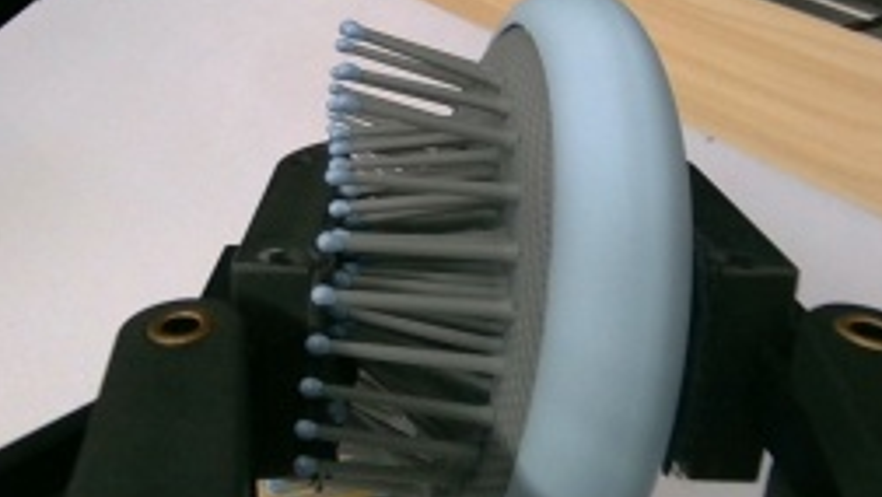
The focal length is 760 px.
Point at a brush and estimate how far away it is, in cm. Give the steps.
Location: (488, 386)
Edges: (322, 257), (689, 312)
Size in pixels = √((689 - 322)² + (312 - 257)²) = 371 px
True size ≈ 3.7 cm
Depth = focal length · true size / size in pixels = 760 · 3.7 / 371 = 7.6 cm
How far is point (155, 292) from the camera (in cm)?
33.5
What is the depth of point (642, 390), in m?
0.07
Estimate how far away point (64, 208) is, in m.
0.38
